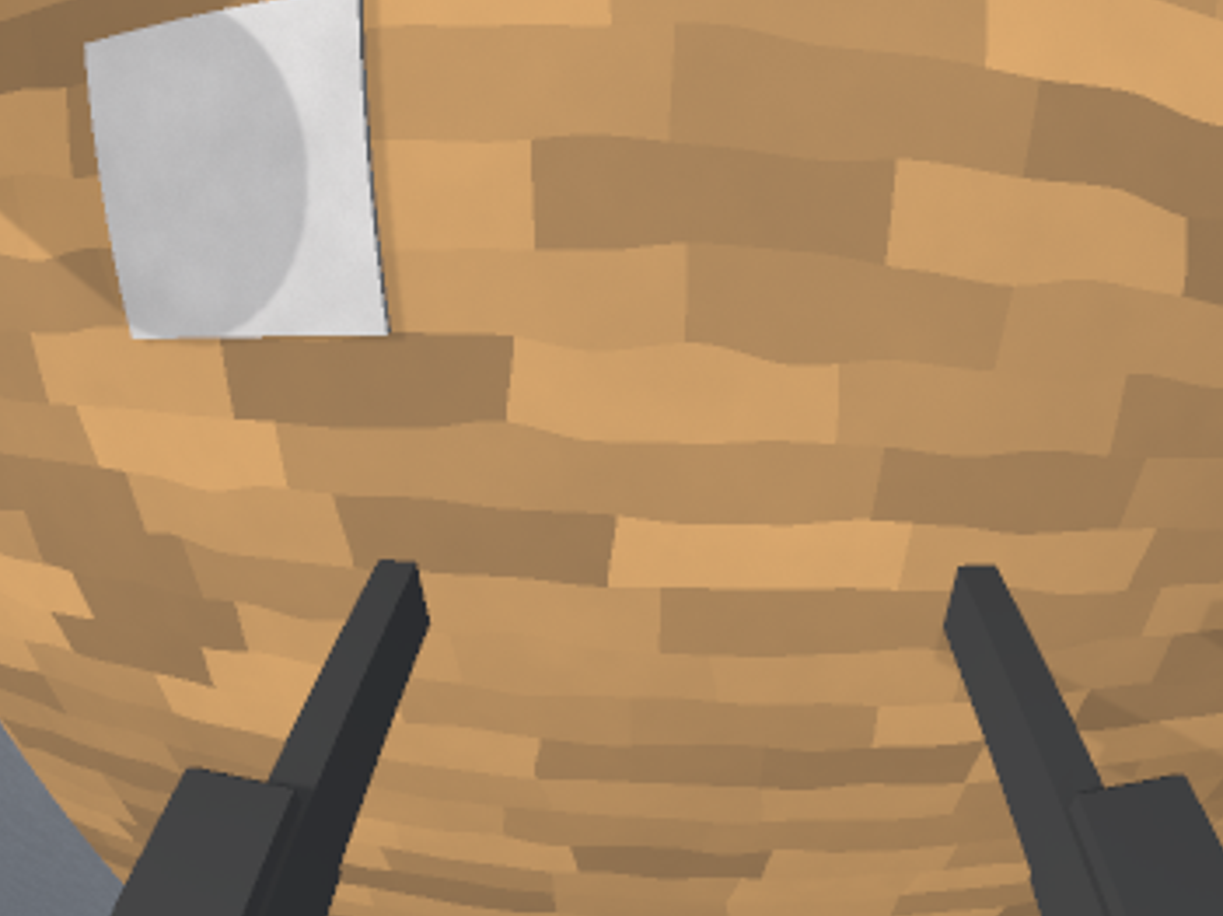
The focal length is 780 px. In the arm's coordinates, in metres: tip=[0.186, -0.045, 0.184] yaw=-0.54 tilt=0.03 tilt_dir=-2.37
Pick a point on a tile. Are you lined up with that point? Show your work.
Tile: at (242, 173)
Going straight down, the gripper lands at: (690, 386)
Error right in the picture ≈ -0.123 m
Error up in the picture ≈ 0.066 m
Picture right, in the arm's axes = (cos(yaw), sin(yaw)) = (cos(-0.54), sin(-0.54)) = (0.858, -0.514)
Picture up, in the arm's axes = (-sin(yaw), cos(yaw)) = (0.514, 0.858)
Move = error right × picture right + error up × picture up = -0.123 × (0.858, -0.514) + 0.066 × (0.514, 0.858) = (-0.072, 0.120) m
New position = tip + move = (0.186, -0.045) + (-0.072, 0.120) = (0.114, 0.075) m
Length of the move = √((-0.072)² + 0.120²) = 0.140 m
Lined up (within 0.02 m)? 0.140 ≥ 0.02, so no
